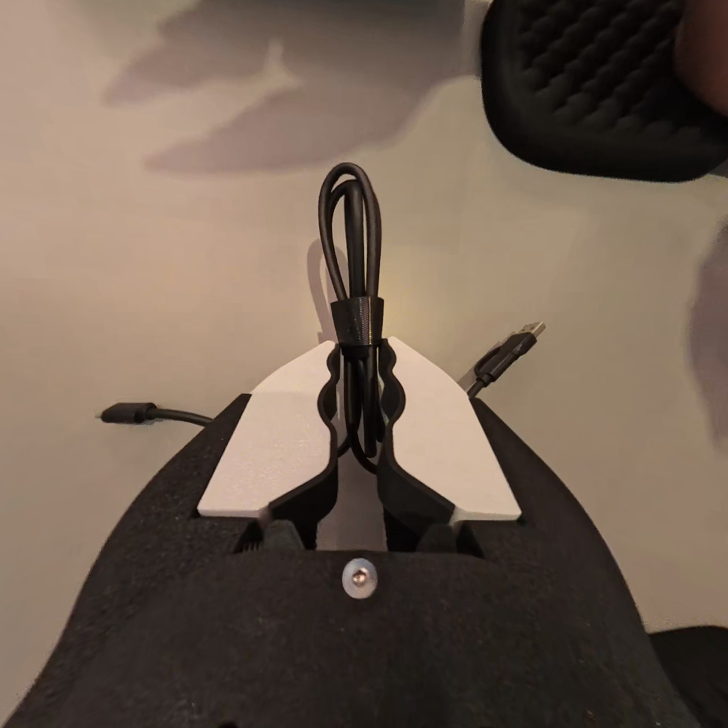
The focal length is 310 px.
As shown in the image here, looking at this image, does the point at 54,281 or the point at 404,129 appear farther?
the point at 404,129

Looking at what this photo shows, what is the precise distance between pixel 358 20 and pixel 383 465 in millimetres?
264

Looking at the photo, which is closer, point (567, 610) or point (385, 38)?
point (567, 610)

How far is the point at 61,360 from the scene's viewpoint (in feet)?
0.511

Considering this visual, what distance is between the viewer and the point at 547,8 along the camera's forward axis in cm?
18.7

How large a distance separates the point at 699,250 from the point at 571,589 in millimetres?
284

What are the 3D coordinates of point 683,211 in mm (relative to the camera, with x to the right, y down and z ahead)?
(224, -107, 214)

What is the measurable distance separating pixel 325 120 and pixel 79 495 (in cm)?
24.5

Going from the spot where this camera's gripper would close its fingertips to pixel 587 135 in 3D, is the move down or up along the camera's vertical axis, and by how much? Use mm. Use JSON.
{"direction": "up", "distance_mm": 130}

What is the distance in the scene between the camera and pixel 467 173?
194mm

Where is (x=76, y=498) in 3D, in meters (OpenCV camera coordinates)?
(-0.144, 0.067, 0.153)

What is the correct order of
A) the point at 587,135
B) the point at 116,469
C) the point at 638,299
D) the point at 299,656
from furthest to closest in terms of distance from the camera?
the point at 638,299, the point at 587,135, the point at 116,469, the point at 299,656

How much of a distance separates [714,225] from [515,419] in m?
0.206

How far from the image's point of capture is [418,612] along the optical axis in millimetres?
46

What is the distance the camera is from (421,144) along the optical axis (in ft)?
0.626

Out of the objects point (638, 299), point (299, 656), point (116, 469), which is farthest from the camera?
point (638, 299)

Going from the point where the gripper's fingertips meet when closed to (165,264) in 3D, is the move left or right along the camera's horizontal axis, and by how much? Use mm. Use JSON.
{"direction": "left", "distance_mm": 107}

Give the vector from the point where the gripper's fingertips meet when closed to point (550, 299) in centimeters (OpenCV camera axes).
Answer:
(12.1, -3.3, 5.3)

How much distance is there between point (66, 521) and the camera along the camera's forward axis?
0.498ft

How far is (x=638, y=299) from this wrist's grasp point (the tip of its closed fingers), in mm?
199

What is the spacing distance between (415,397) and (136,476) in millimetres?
155

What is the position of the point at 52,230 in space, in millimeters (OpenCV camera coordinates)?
(-162, -69, 159)

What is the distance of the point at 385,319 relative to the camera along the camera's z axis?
0.595 feet

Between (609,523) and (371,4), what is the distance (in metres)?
0.359

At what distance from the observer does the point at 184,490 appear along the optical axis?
0.218ft

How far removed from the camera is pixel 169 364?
0.163 m
